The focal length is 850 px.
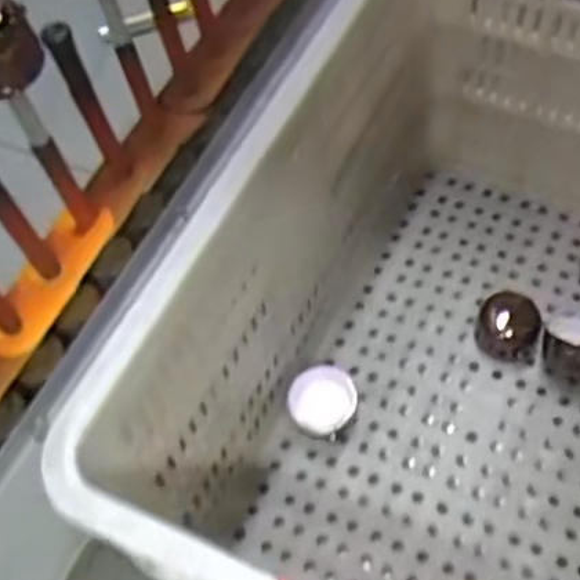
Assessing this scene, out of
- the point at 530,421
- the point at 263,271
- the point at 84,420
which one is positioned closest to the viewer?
the point at 84,420

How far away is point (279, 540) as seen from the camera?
696 mm

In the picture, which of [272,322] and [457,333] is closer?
[272,322]

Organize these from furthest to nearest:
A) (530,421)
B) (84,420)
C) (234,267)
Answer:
(530,421), (234,267), (84,420)

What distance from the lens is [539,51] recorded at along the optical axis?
2.326 feet

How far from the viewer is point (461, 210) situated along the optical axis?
85.3cm

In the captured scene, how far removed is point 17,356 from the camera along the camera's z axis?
611mm

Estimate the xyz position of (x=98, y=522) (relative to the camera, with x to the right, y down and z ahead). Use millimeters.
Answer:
(-92, 112, 417)

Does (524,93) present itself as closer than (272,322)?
No

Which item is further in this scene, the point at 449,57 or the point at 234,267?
the point at 449,57

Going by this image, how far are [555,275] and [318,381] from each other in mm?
258

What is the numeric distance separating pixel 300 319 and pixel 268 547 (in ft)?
0.618

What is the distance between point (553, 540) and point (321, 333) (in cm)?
27.2

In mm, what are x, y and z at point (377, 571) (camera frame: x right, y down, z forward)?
(70, 224, 670)

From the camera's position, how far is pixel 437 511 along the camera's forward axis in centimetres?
68.4

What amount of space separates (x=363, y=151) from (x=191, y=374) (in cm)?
27.5

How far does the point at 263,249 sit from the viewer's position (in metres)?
0.586

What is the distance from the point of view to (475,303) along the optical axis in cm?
78.4

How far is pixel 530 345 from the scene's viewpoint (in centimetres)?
73.4

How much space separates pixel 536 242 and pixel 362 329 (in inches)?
7.74

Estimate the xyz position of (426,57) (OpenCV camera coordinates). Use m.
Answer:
(0.125, -0.212, 0.774)

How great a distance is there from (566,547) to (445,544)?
0.097 metres

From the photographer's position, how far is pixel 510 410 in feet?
2.358
